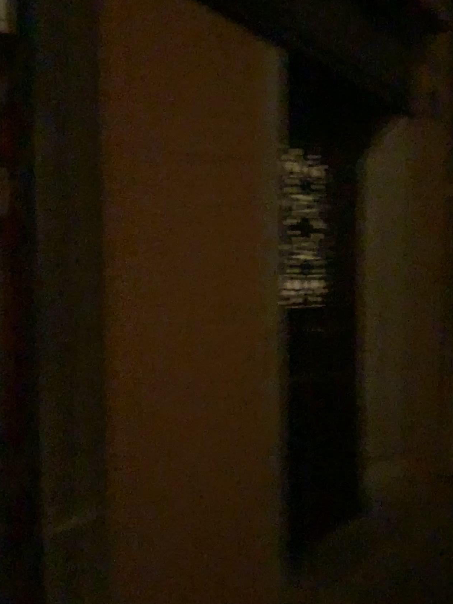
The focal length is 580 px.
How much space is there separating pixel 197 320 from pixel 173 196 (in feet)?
1.15

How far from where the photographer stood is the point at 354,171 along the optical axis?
2.75 m

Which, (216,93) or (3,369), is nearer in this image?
(3,369)

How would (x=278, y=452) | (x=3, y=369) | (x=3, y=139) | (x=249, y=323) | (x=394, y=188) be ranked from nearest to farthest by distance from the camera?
(x=3, y=139) → (x=3, y=369) → (x=249, y=323) → (x=278, y=452) → (x=394, y=188)

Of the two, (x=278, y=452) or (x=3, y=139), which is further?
(x=278, y=452)

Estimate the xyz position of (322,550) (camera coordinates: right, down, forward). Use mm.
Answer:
(405, 1052, 2430)

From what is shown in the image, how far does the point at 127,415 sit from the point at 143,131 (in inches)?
28.1

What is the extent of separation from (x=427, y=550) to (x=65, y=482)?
6.44 ft

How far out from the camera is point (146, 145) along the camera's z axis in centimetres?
147

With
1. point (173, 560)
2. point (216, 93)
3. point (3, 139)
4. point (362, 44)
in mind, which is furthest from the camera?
point (362, 44)

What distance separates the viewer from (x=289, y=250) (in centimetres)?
203

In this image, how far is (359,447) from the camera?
285 centimetres

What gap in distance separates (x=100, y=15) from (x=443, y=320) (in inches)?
93.1

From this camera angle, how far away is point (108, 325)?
4.52 feet

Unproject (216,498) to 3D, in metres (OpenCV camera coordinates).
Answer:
(-0.03, 0.59, 1.71)

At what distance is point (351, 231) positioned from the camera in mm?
2751

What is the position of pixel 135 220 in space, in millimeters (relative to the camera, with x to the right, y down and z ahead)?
(-228, -204, 1449)

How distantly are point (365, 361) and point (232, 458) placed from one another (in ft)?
4.28

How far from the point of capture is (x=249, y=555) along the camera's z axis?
1.85m

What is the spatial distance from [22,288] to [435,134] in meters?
2.38

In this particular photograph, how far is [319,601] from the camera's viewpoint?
218cm

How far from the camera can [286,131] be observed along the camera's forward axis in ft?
6.65

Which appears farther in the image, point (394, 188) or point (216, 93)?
point (394, 188)
